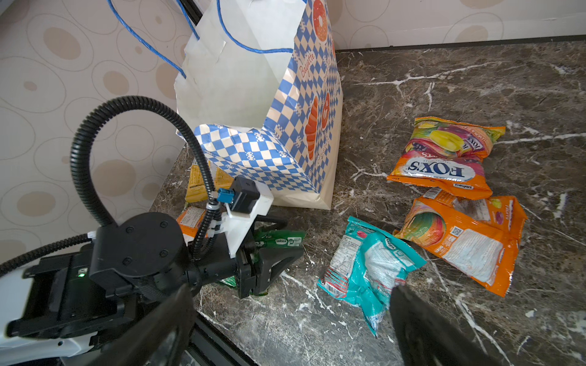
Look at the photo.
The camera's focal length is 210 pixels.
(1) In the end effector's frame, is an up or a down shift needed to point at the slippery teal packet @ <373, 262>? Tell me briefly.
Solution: Go down.
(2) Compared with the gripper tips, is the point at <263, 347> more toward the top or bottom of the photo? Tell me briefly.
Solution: The point at <263, 347> is nearer the bottom of the photo than the gripper tips.
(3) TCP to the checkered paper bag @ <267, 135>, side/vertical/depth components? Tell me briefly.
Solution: I'd say 2.7 cm left, 3.4 cm up and 14.4 cm forward.
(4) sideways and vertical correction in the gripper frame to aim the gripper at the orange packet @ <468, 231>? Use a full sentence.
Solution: It's 24.2 cm right and 9.6 cm down in the gripper's frame.
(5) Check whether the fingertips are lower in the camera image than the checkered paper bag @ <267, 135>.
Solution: Yes.
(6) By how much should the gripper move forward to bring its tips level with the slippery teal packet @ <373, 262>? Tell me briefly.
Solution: The slippery teal packet @ <373, 262> is 17.9 cm ahead.
